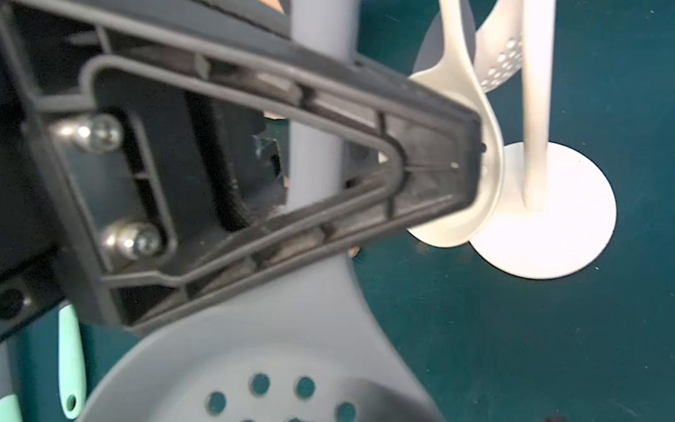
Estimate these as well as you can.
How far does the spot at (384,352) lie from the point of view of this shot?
0.098 m
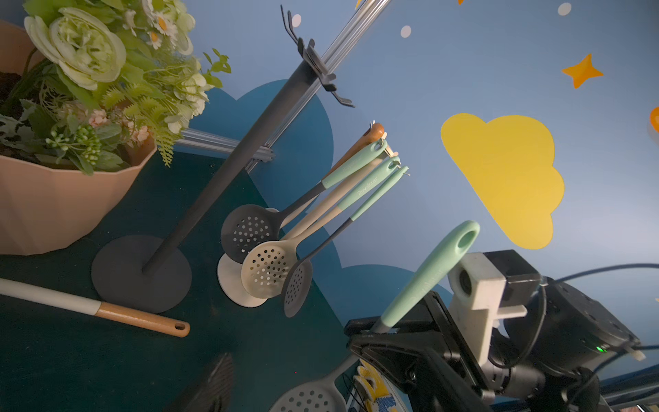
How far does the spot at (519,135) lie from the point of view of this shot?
0.512 m
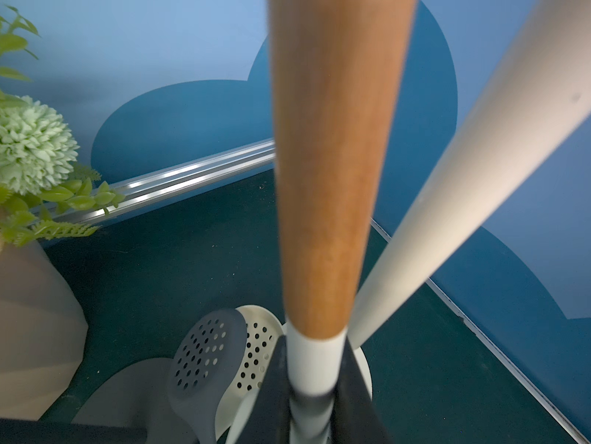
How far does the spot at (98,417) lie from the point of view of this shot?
0.274 m
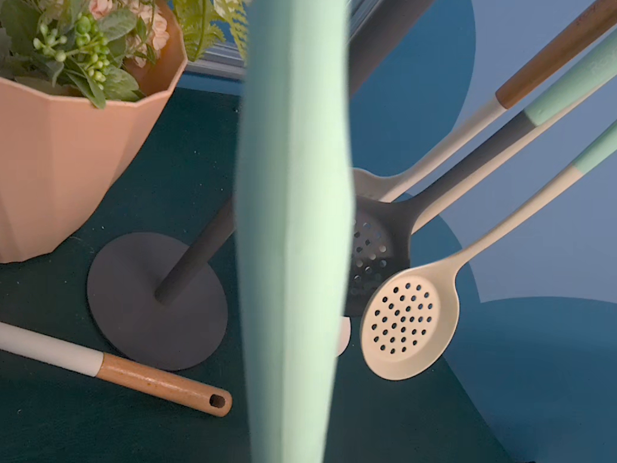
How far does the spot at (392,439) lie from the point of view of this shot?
0.470 m
